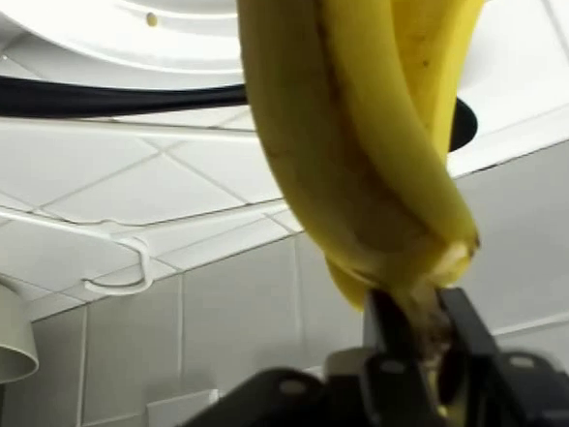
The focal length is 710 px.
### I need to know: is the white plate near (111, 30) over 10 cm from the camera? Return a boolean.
True

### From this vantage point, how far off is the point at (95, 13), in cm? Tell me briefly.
The point at (95, 13) sits 29.2 cm from the camera.

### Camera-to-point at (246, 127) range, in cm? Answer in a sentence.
The point at (246, 127) has a depth from the camera of 40.3 cm.

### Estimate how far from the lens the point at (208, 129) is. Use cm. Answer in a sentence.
The point at (208, 129) appears at a camera distance of 39.9 cm.

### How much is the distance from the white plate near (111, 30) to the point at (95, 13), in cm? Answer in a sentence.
A straight line from the white plate near (111, 30) to the point at (95, 13) would be 1.0 cm long.

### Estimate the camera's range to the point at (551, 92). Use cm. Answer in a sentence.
From where the picture was taken, the point at (551, 92) is about 39.5 cm away.

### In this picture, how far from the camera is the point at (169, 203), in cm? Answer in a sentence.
The estimated depth of the point at (169, 203) from the camera is 47.7 cm.

